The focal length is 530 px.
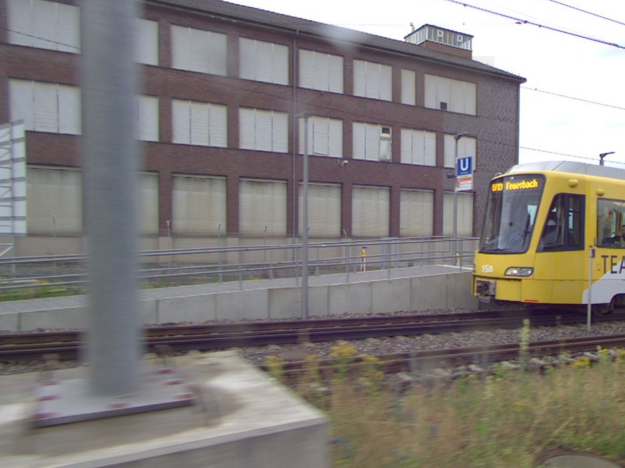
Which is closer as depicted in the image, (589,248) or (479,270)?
(589,248)

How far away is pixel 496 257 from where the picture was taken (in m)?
11.9

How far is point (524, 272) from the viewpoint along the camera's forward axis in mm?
11317

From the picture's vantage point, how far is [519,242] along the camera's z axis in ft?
38.6

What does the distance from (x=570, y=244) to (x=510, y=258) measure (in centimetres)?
149

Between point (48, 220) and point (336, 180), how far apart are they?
1791 centimetres

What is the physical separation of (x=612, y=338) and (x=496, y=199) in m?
5.29

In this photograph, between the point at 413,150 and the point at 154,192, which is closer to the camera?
the point at 154,192

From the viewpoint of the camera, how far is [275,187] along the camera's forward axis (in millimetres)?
36892

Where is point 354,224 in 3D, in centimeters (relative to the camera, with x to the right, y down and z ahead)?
(320, -68, 3908)

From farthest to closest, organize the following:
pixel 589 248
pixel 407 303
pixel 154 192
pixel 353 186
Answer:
pixel 353 186 → pixel 154 192 → pixel 407 303 → pixel 589 248

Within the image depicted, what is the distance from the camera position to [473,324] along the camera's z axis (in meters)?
11.1

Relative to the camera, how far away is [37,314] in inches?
428

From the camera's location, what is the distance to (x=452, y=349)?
27.3 feet

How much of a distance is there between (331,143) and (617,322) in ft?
92.7

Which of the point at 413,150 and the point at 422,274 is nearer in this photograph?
the point at 422,274

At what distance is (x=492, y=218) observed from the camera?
45.2 ft

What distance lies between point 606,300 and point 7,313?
13263mm

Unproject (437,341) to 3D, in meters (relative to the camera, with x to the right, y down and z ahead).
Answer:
(2.30, 1.89, 9.41)

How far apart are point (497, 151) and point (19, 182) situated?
37.4m

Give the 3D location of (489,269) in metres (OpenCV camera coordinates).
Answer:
(4.20, 0.81, 12.03)

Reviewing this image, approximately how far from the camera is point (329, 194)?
38317 mm

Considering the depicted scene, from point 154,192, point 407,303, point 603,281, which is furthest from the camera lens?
point 154,192
